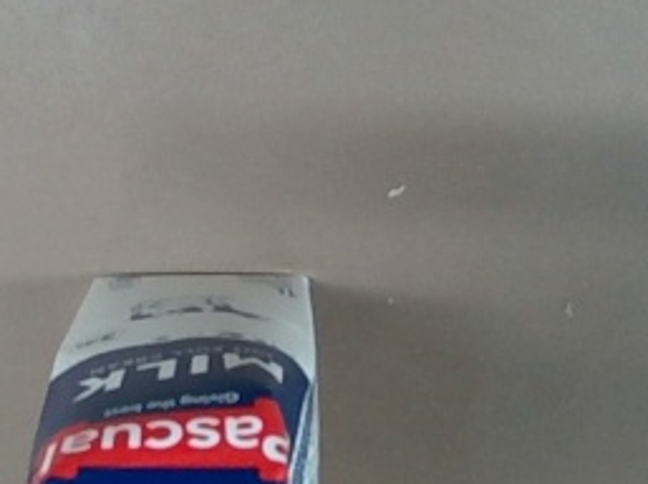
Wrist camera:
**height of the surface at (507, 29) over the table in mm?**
0

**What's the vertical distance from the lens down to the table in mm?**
333

